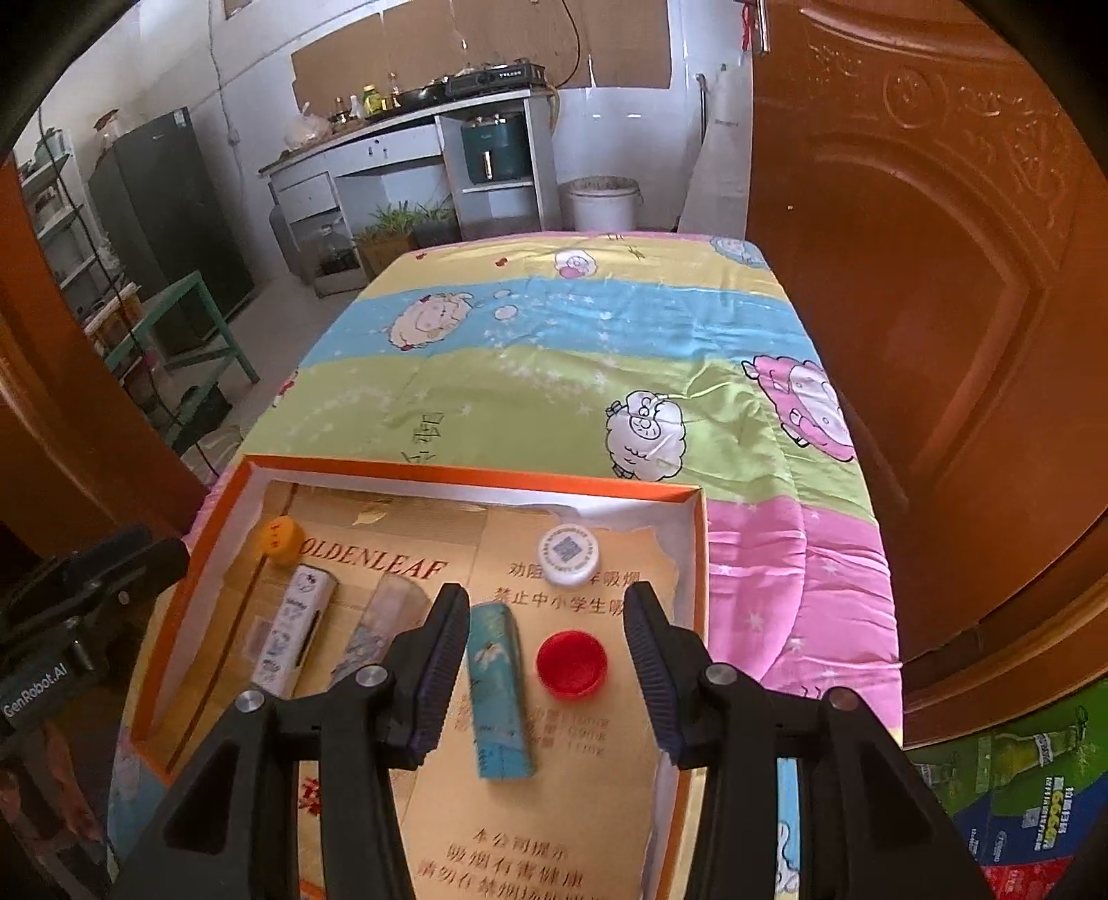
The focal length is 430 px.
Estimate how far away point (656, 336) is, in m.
0.32
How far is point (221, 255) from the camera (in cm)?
168.1
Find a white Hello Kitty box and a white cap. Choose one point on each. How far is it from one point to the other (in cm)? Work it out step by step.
White Hello Kitty box: at (293, 622), depth: about 19.1 cm
White cap: at (570, 552), depth: about 20.1 cm
Offset in the image plane: about 15.4 cm
Depth offset = 20.1 - 19.1 = 1.0 cm
Total distance = sqrt(offset in the image plane^2 + depth offset^2) = sqrt(15.4^2 + 1.0^2) = 15.4 cm
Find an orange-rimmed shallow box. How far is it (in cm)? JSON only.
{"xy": [700, 568], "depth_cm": 17.3}
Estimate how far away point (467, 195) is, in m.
1.38
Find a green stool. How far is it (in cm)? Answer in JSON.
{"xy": [223, 327], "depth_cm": 113.9}
